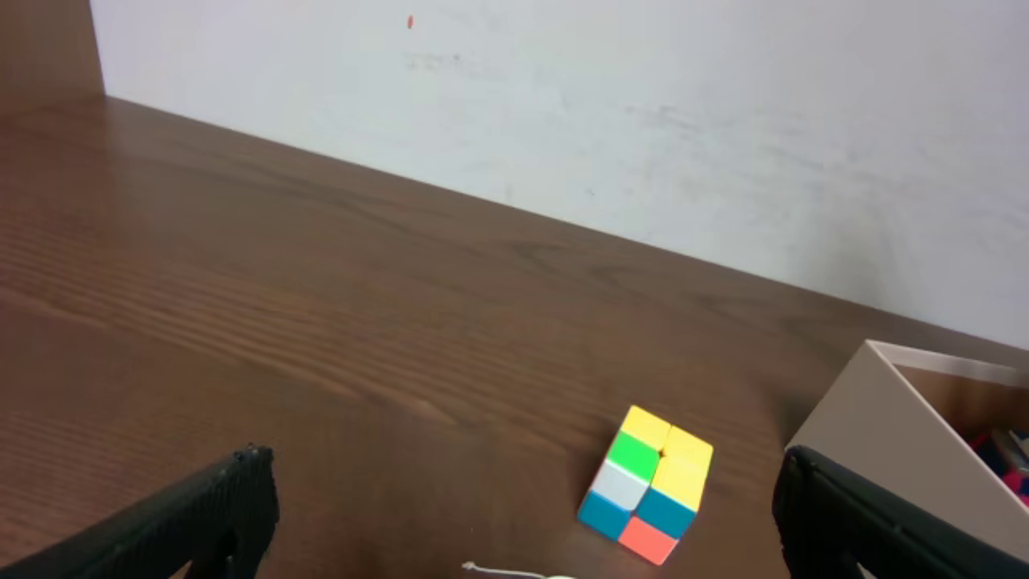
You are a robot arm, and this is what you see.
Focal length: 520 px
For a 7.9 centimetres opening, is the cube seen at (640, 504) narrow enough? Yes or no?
Yes
